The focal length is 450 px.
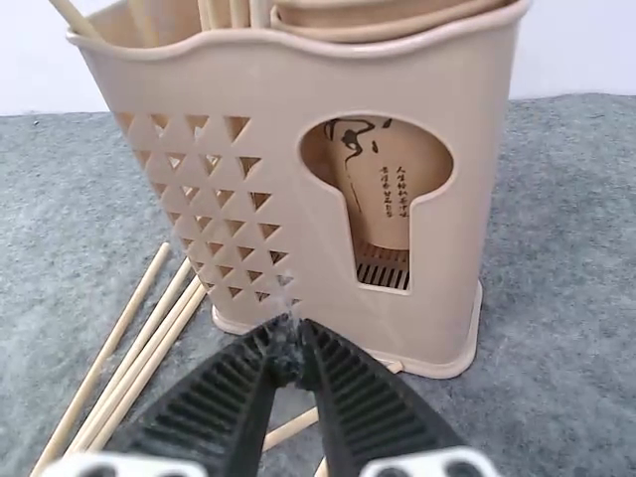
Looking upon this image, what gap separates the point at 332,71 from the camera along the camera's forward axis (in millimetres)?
122

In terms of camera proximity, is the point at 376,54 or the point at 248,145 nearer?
the point at 376,54

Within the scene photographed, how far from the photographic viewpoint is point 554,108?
32.5 cm

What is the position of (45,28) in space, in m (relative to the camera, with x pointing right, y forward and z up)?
(-0.267, 0.449, 0.207)

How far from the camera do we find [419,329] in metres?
0.20

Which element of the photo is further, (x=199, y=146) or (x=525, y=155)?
(x=525, y=155)

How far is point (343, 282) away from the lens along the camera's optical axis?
0.20 m

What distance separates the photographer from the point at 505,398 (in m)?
0.19

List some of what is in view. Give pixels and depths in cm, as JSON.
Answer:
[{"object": "basket", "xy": [297, 148], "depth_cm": 14.8}]

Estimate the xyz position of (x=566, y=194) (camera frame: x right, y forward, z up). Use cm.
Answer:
(14.6, 26.2, 2.4)

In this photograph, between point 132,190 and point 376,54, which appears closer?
point 376,54

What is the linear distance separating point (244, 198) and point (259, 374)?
0.287 ft

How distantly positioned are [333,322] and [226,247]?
6.4cm

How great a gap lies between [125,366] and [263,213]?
120 mm

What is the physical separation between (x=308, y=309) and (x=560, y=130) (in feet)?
0.71

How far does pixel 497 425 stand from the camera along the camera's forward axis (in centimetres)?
18.2

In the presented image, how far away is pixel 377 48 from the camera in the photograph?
11.5cm

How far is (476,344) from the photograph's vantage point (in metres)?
0.21
